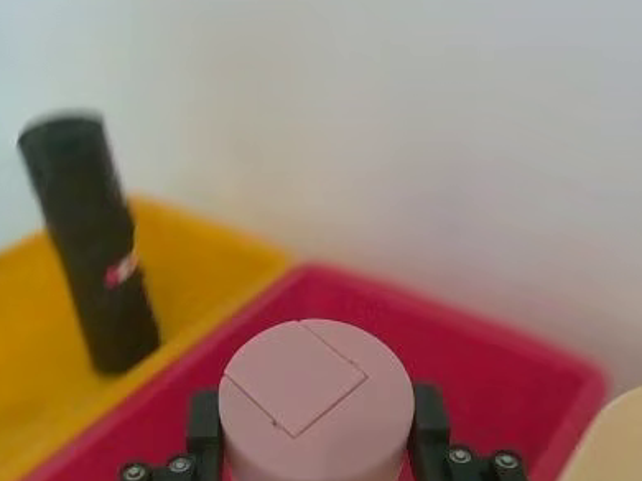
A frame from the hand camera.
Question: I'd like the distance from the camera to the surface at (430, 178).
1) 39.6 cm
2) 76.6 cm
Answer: 1

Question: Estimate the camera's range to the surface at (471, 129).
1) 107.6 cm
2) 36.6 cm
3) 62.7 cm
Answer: 2

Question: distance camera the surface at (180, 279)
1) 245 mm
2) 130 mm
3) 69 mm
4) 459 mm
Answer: 4

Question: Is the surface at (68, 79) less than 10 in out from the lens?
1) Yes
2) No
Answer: 2

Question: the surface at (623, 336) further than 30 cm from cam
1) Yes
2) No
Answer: 1

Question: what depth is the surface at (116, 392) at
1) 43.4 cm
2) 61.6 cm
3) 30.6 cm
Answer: 3

